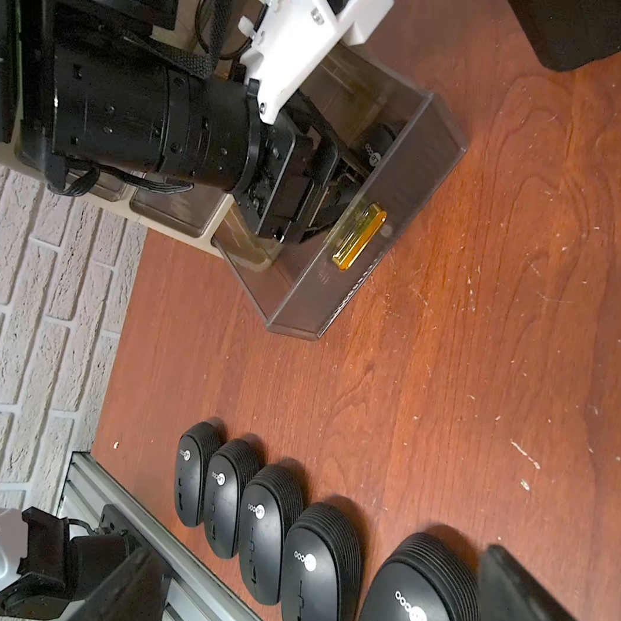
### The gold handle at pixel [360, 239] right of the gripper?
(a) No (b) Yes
(b)

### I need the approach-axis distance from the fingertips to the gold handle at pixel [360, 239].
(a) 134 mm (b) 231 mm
(b)

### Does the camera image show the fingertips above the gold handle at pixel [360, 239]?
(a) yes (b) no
(b)

